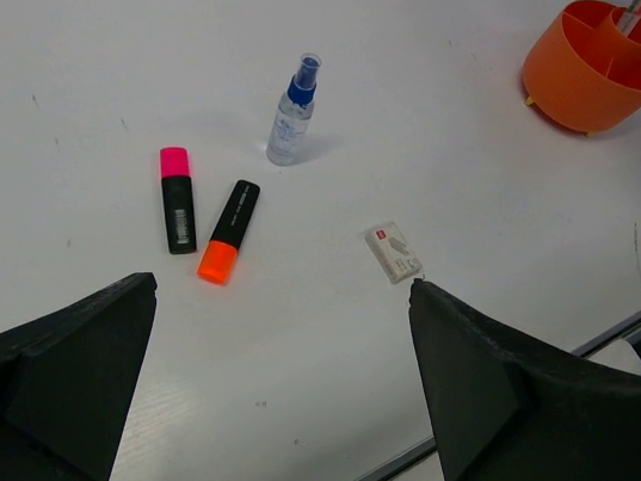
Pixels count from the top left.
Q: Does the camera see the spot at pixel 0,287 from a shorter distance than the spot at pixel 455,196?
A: Yes
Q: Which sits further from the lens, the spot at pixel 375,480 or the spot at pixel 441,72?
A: The spot at pixel 441,72
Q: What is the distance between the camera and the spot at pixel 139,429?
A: Approx. 34.4 cm
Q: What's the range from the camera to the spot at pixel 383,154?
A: Approx. 51.6 cm
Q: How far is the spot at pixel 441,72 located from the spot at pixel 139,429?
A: Approx. 52.3 cm
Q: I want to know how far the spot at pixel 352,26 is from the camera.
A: Approx. 59.2 cm
